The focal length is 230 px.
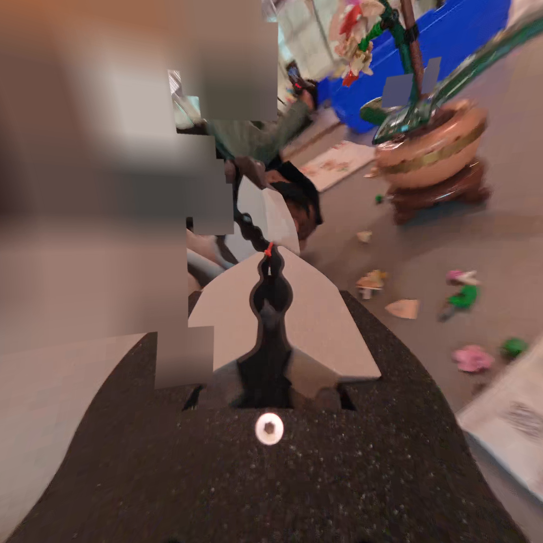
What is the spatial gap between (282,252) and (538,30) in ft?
0.668

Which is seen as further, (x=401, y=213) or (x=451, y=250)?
(x=401, y=213)

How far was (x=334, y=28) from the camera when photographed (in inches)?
6.24

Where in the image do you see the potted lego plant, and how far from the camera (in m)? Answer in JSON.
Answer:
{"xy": [432, 152], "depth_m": 0.175}

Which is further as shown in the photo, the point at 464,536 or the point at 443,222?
the point at 443,222

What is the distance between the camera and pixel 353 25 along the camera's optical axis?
0.146 m

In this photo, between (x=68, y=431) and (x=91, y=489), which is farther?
(x=68, y=431)

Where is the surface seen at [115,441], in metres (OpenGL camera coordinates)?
(-0.034, -0.038, -0.050)

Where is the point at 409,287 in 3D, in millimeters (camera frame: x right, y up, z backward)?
(108, -12, -177)

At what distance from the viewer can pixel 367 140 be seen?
0.460 metres

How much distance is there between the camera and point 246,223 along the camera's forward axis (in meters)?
0.196

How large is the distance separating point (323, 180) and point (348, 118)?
0.182 m

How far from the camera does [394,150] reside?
0.636ft

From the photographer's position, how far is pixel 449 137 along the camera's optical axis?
0.169 metres

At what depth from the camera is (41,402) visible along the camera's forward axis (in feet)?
0.510

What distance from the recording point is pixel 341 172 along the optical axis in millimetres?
409

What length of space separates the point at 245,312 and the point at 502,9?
664mm

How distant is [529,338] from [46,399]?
0.975 ft
